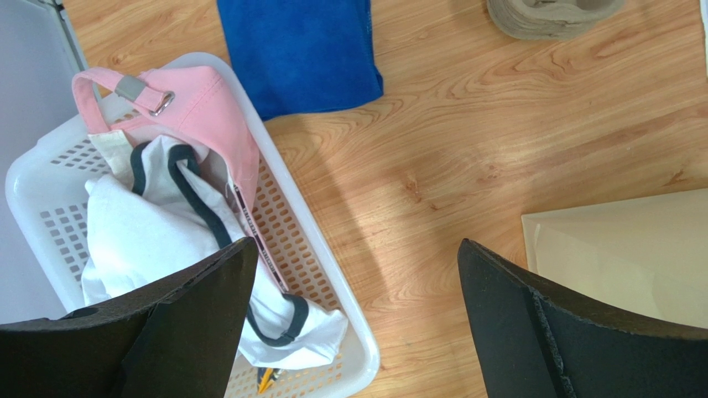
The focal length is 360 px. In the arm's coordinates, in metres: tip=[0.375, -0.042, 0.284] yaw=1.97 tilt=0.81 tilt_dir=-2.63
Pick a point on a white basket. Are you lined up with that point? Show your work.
White basket: at (353, 349)
Where the gripper would land if it went straight down: (385, 202)
Error right in the picture ≈ -0.027 m
Error up in the picture ≈ -0.146 m
Picture right, in the arm's axes = (cos(yaw), sin(yaw)) = (cos(1.97), sin(1.97)) = (-0.389, 0.921)
Picture up, in the arm's axes = (-sin(yaw), cos(yaw)) = (-0.921, -0.389)
Move = error right * picture right + error up * picture up = -0.027 * (-0.389, 0.921) + (-0.146) * (-0.921, -0.389) = (0.145, 0.032) m
Goal = tip + move = (0.375, -0.042) + (0.145, 0.032) = (0.520, -0.010) m
Length of the move = sqrt(0.145^2 + 0.032^2) = 0.148 m
Lined up (within 0.02 m)? 0.148 >= 0.02, so no
